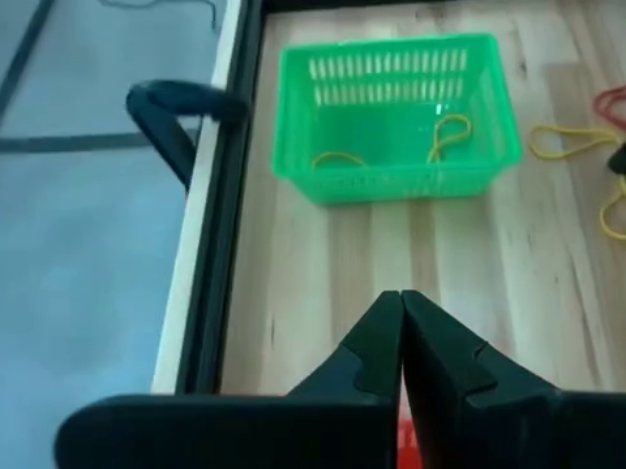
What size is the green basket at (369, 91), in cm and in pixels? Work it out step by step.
Real size ≈ 14.6 cm
Edge pixels: (276, 128), (512, 112)
Size in pixels = √((512 − 276)² + (128 − 112)²) = 237 px
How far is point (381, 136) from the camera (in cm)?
32.1
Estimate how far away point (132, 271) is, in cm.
123.2
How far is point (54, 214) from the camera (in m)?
1.339
